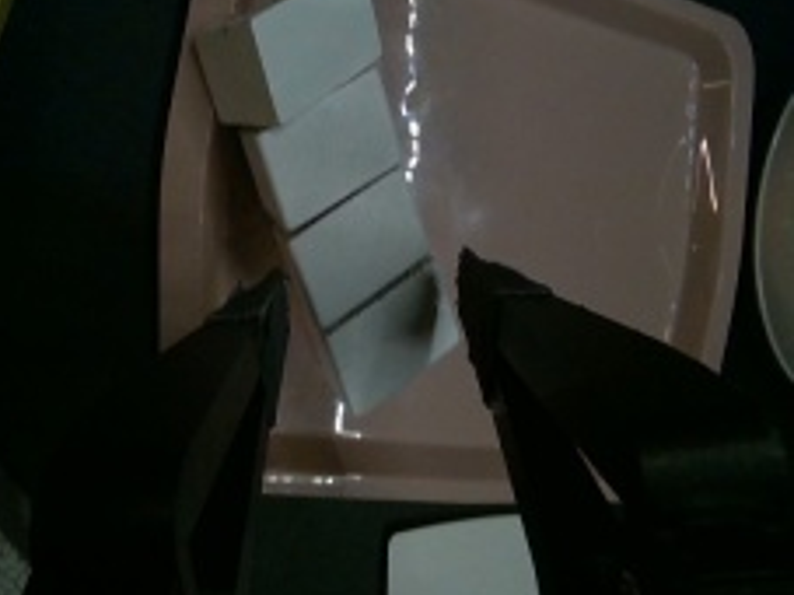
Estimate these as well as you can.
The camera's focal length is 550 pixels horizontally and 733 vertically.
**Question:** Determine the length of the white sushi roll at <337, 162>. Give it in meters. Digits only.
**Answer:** 0.039

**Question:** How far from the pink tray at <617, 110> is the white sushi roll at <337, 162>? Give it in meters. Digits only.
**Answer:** 0.134

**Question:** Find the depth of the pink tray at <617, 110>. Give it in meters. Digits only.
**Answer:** 0.221

